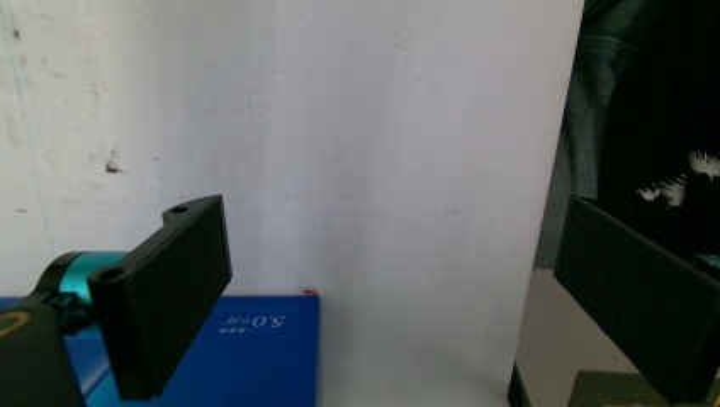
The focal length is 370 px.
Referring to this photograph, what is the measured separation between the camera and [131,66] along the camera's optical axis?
19.1 centimetres

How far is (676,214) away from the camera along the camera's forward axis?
31.7cm

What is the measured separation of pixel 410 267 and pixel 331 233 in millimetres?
55

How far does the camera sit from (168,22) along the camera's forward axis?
0.186 m

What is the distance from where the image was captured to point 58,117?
0.196 m

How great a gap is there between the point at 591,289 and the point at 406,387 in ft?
0.696

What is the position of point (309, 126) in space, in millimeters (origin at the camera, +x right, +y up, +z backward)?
(-28, 43, -207)

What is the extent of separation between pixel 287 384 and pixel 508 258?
15.7cm

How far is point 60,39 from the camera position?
18.5 cm

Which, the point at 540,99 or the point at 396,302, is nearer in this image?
the point at 540,99

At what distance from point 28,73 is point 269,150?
12.7 cm

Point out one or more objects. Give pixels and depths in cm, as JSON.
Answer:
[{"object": "white sheet", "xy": [357, 170], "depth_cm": 21.6}]

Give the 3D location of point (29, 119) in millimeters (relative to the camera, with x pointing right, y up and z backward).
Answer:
(-176, 45, -195)

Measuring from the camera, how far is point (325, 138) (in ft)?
0.687

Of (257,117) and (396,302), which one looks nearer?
(257,117)

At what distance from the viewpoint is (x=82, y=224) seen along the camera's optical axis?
21.3 centimetres

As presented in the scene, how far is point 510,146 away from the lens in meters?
0.219

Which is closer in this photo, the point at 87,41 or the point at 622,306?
the point at 622,306
